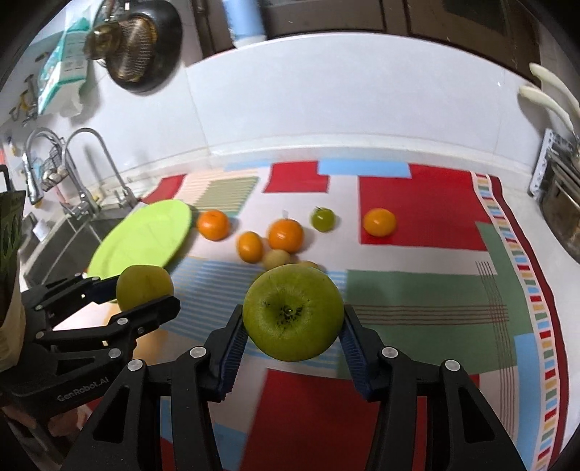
Perspective aside, which is smaller, the green tomato at (323, 220) or the green apple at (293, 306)? Format: JSON
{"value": "green tomato"}

Direction check: does moving the little green fruit at (140, 283) to the green tomato at (323, 220) mean going left or right in the image? Format: JSON
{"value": "right"}

Seen from the wrist camera, is moving the lime-green plate at (152, 234) toward the green tomato at (323, 220) a move to the right or to the left? Format: JSON
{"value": "right"}

Which direction, right or left, would a robot push the lime-green plate at (152, 234) to get it to the green apple? Format: JSON
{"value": "right"}

vertically in the picture, does the lime-green plate at (152, 234) go down or up to reach the green apple? Format: JSON
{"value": "down"}

For the green tomato at (323, 220) to reach the green apple, which vertical direction in the image does it need to move? Format: JSON
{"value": "down"}

To get the lime-green plate at (152, 234) over to the little green fruit at (140, 283), would it have to move closer to the camera or farther from the camera? Format: JSON
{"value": "closer"}

Depth from the camera, the green tomato at (323, 220) as reference: is the green apple farther or closer? Format: JSON
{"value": "closer"}

